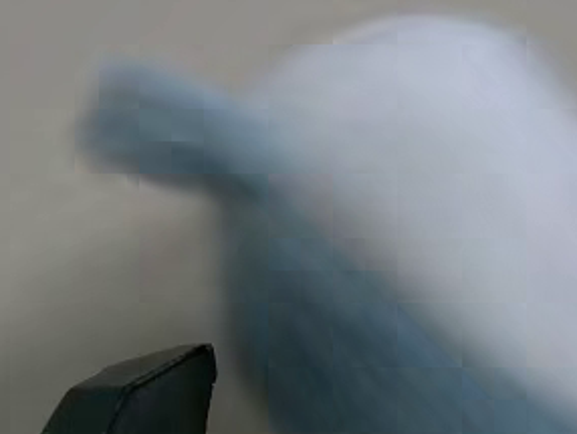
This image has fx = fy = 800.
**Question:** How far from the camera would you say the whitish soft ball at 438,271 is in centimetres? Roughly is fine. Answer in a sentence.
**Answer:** Its depth is about 9 cm.

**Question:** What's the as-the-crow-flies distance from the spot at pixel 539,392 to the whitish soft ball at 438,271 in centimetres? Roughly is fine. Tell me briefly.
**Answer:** Somewhere around 2 cm.

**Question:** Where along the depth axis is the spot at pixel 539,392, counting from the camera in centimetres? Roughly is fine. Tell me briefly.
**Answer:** About 9 cm.

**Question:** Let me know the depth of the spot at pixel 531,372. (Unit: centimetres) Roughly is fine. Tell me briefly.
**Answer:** Depth: 9 cm.

